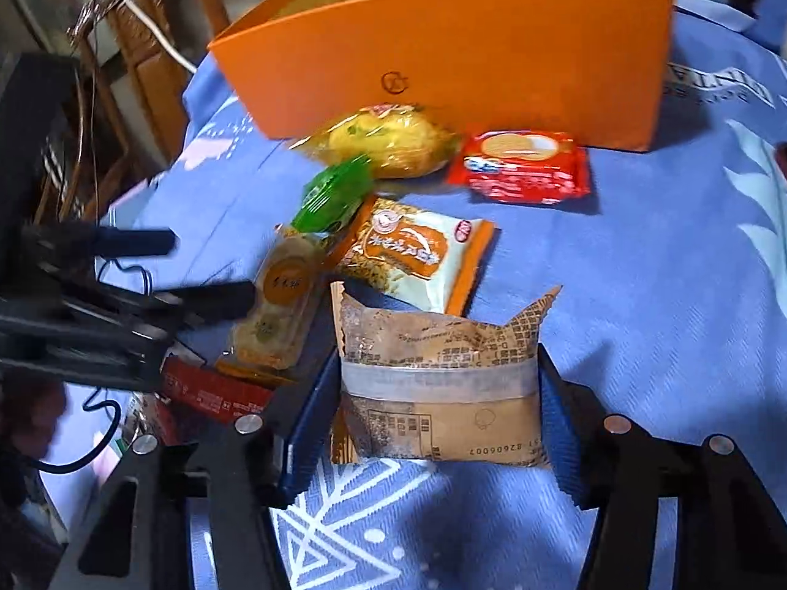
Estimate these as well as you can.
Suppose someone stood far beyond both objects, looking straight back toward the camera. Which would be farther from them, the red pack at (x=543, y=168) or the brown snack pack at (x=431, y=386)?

the brown snack pack

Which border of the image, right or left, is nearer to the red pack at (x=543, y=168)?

right

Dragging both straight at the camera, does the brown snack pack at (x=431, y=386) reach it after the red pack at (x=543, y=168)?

no

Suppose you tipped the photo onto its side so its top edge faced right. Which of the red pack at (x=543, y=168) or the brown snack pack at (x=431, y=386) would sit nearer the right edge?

the red pack

